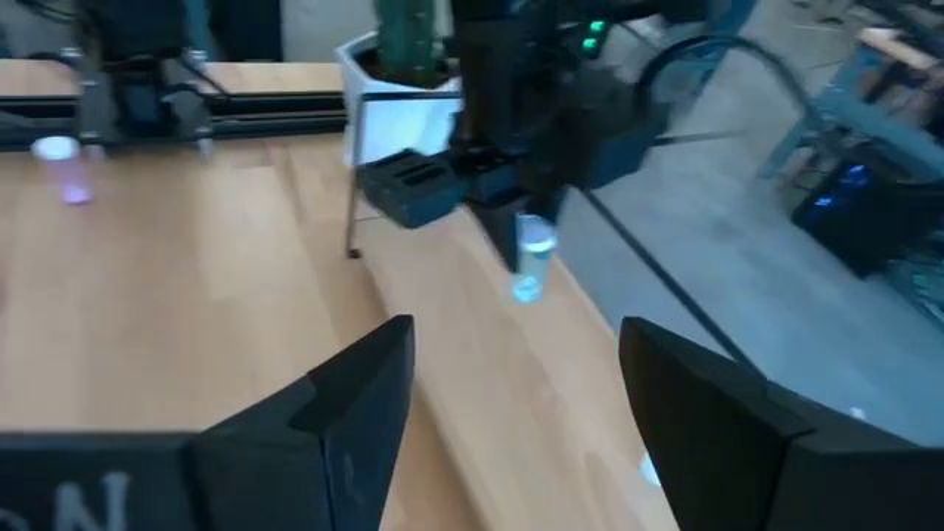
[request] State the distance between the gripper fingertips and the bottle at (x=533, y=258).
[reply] 211 millimetres.
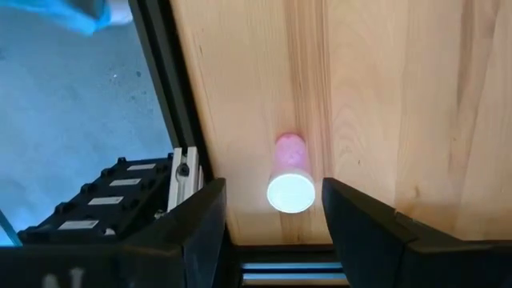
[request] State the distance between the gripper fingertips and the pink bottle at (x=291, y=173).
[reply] 32 millimetres.
